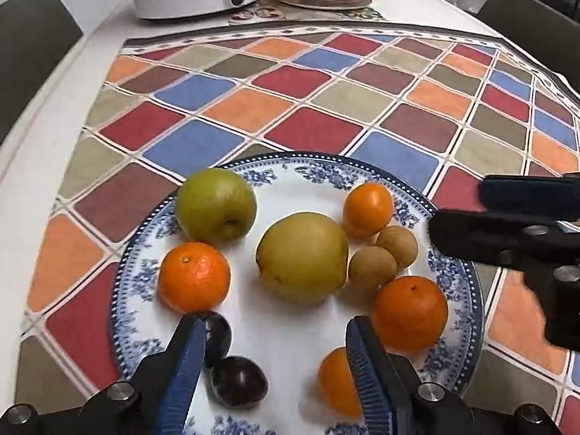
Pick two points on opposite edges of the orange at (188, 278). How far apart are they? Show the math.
Actual size ~ 3.8 cm
Edges: (158, 278), (229, 278)
Size in pixels = 229 - 158 = 71 px
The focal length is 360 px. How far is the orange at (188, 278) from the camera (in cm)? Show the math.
Distance from the camera = focal length * actual size / size in pixels = 360 * 3.8 / 71 = 19.3 cm
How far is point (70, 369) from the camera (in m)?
0.172
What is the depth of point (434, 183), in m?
0.264
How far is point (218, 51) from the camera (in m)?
0.433
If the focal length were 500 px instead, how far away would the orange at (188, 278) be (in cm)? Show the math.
Distance from the camera = focal length * actual size / size in pixels = 500 * 3.8 / 71 = 26.8 cm
